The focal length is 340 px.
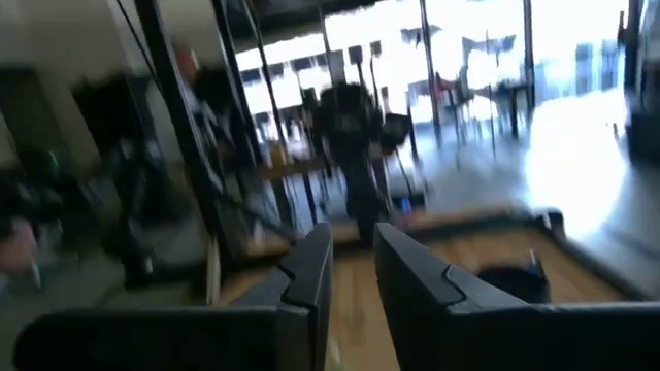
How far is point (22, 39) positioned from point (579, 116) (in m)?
5.862

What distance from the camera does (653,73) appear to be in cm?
308.4

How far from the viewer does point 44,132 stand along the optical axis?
3.271 metres

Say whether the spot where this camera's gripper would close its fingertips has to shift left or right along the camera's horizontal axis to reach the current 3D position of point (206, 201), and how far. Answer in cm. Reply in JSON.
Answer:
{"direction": "left", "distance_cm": 28.4}

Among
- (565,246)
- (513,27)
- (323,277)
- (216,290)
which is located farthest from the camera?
(513,27)

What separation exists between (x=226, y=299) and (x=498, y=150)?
4.081 m

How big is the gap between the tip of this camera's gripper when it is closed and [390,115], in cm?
43.4

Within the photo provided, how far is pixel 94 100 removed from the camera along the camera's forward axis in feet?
10.182

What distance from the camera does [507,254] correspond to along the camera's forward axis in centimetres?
68.6

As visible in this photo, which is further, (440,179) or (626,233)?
(440,179)

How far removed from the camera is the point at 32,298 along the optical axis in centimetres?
280.5

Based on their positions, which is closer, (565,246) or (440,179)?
(565,246)

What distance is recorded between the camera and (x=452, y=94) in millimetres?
4193

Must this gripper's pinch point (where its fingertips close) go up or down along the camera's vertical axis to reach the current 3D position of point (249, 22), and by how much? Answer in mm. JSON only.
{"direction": "up", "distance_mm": 1541}

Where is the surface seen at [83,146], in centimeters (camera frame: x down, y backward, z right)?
(-37.5, -334.6, -245.9)

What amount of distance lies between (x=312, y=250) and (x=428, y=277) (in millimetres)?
28

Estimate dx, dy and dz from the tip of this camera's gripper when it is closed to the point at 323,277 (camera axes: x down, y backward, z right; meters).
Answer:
(0.001, 0.037, -0.011)

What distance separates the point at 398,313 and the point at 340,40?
4.381 meters

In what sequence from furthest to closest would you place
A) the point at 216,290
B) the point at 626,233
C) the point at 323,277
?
the point at 626,233 → the point at 216,290 → the point at 323,277

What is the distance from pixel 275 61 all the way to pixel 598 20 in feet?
12.257

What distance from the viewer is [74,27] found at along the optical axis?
3.109 meters

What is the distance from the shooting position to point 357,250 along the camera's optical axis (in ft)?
2.714

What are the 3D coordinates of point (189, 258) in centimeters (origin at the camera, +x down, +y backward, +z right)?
(20.3, -92.0, -38.0)

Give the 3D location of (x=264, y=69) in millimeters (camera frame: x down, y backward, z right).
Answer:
(-1340, -3921, -737)

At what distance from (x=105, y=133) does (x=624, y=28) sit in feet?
17.590

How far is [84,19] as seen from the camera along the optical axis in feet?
10.148

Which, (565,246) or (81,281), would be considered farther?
(81,281)
